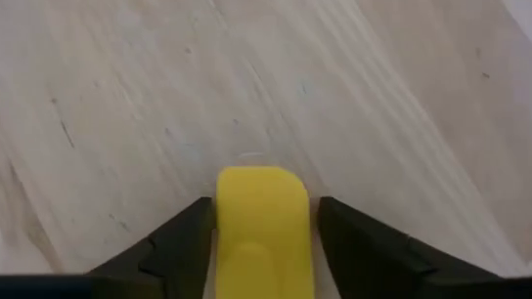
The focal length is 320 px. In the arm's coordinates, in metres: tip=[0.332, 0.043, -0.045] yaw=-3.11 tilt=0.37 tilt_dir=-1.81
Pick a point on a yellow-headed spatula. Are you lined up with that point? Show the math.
Yellow-headed spatula: at (263, 242)
Where the gripper would land: (263, 208)
Error right in the picture ≈ -0.002 m
Error up in the picture ≈ -0.009 m
Picture right, in the arm's axes = (cos(yaw), sin(yaw)) = (cos(-3.11), sin(-3.11)) = (-1.000, -0.032)
Picture up, in the arm's axes = (-sin(yaw), cos(yaw)) = (0.032, -1.000)
Move = error right × picture right + error up × picture up = -0.002 × (-1.000, -0.032) + (-0.009) × (0.032, -1.000) = (0.002, 0.009) m
Goal = tip + move = (0.332, 0.043) + (0.002, 0.009) = (0.334, 0.052) m
Length of the move = √(0.002² + 0.009²) = 0.009 m
Lined up (within 0.02 m)? 0.009 < 0.02, so yes
